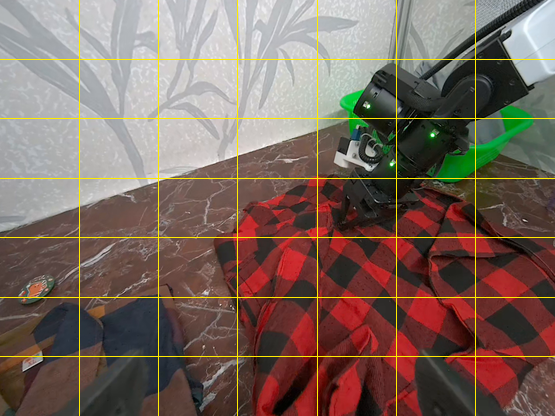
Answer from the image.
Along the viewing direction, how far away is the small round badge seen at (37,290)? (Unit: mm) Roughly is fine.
425
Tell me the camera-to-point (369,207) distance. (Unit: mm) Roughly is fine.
402
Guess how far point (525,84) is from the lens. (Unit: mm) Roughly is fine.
256
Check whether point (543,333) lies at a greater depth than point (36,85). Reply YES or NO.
NO
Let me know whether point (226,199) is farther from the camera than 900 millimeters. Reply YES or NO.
NO
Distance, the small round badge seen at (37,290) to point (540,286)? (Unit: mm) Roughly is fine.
693
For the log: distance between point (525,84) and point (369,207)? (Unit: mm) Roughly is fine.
207
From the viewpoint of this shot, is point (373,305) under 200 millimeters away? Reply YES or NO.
NO
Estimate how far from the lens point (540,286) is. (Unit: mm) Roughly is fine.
316
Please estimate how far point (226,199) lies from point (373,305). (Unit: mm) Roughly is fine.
356
